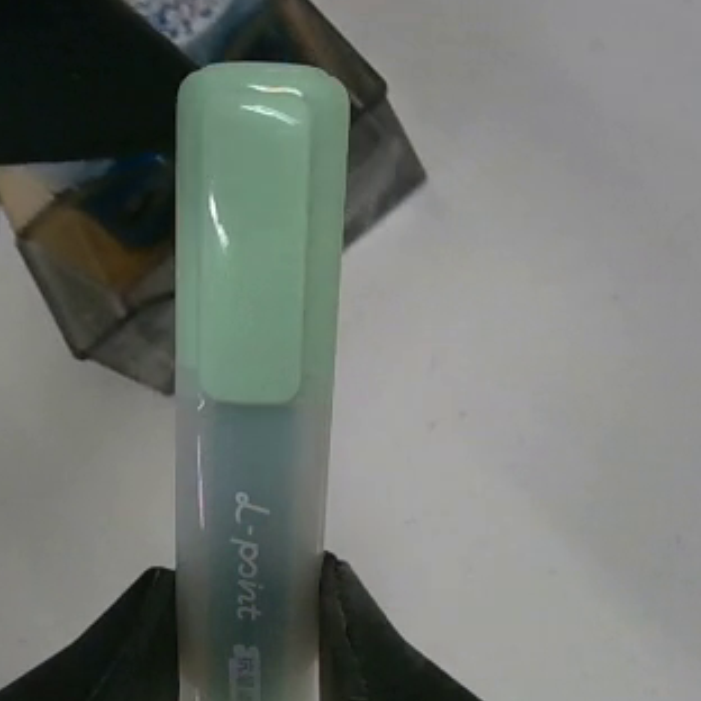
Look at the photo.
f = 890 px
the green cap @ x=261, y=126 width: 2.3cm
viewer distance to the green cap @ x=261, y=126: 11.5cm
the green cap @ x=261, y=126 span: 4.5cm
